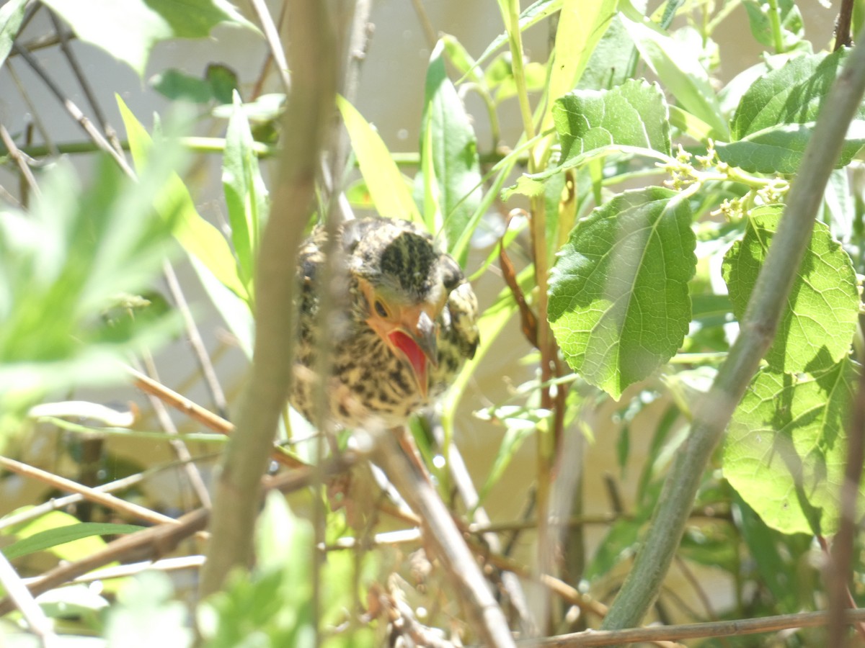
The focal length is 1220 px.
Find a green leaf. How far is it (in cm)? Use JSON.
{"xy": [448, 153], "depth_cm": 44.3}
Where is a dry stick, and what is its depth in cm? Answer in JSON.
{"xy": [484, 519], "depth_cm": 47.3}
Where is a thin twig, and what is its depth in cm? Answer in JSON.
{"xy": [199, 412], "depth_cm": 38.3}
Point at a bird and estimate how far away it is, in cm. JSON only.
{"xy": [380, 322], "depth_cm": 44.1}
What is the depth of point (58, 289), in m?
0.204
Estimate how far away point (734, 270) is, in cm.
32.4
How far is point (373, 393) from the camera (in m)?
0.455
